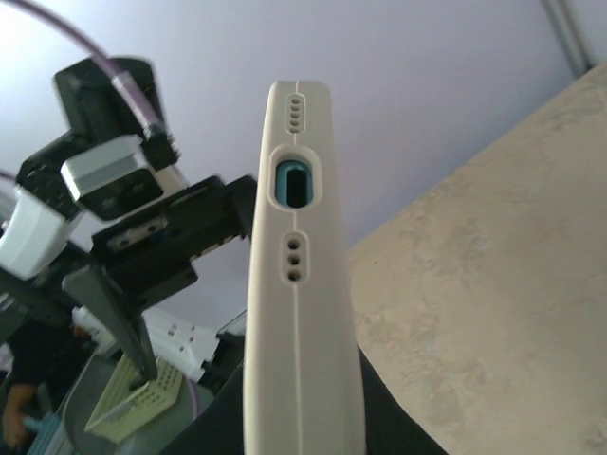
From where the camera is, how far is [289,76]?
0.672 metres

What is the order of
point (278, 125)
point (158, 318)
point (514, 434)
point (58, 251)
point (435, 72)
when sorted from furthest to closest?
point (435, 72)
point (158, 318)
point (58, 251)
point (514, 434)
point (278, 125)

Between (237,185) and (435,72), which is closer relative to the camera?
(237,185)

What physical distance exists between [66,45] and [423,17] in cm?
61.8

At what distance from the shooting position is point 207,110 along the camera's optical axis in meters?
0.690

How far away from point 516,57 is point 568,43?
8.8cm

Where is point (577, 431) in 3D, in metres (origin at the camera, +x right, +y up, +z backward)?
(0.237, -0.179, -0.319)

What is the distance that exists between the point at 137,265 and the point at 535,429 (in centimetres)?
37.6

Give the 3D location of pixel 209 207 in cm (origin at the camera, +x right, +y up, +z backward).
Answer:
(-6.5, 1.3, -25.4)

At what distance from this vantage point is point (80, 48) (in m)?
0.633

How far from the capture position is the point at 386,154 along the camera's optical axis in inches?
29.43

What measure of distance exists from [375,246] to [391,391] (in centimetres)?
30.7

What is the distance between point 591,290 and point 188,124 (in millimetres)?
662

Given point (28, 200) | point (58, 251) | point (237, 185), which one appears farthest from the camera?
point (58, 251)

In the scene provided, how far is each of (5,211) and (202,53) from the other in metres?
0.535

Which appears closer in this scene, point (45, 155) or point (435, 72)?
point (45, 155)

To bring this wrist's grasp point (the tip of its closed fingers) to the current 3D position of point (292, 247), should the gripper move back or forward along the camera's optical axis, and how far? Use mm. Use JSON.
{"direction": "back", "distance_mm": 27}

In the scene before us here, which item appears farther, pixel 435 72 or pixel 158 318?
pixel 435 72

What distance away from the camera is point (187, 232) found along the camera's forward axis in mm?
257

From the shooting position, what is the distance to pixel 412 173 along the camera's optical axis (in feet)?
2.521

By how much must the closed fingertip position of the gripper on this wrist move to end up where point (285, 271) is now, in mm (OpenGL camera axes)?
(-4, 25, 31)

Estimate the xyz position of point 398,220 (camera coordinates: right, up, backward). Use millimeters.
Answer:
(188, 10, -735)

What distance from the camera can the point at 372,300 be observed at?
2.037ft

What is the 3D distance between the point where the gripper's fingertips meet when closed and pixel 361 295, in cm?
57.1

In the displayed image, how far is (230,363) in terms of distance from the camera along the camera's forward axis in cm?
52.3

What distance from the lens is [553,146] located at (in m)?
0.583

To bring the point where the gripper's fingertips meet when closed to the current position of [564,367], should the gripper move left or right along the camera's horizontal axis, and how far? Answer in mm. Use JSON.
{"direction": "right", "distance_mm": 255}
